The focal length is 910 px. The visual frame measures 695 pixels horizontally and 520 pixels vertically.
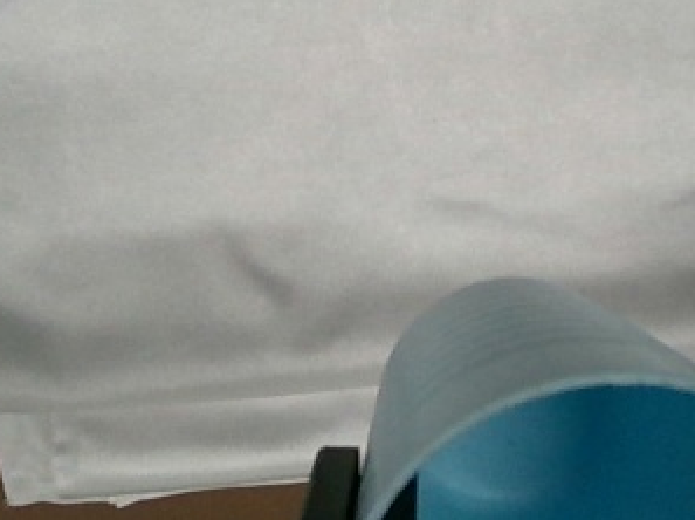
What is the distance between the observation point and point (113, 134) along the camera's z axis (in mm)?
332

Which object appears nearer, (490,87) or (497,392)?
(497,392)

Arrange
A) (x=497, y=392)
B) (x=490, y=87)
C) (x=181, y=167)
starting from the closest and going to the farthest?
(x=497, y=392) → (x=490, y=87) → (x=181, y=167)

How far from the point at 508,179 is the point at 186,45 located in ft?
0.406

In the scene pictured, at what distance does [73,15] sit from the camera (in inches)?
12.73

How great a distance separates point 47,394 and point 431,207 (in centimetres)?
16.0

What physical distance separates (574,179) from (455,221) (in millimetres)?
45

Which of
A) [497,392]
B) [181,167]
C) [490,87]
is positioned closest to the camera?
[497,392]

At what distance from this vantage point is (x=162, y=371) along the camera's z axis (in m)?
0.347

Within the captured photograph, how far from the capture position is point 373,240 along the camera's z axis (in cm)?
32.9

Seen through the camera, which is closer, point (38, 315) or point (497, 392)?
point (497, 392)

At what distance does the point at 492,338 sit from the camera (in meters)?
0.161

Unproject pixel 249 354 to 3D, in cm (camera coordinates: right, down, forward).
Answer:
(-3.6, 3.4, 34.2)

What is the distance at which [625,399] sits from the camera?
0.664 ft

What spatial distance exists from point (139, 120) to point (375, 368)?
124 millimetres

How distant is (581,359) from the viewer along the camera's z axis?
0.448ft

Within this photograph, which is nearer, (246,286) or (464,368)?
(464,368)

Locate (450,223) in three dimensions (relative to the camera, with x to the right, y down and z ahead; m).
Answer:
(0.037, -0.013, 0.324)

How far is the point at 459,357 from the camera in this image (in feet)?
0.522

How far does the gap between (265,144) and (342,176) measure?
30mm

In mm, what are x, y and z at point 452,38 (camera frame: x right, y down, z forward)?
(37, -77, 310)

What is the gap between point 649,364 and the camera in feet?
0.443

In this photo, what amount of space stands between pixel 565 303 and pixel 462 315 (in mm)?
22
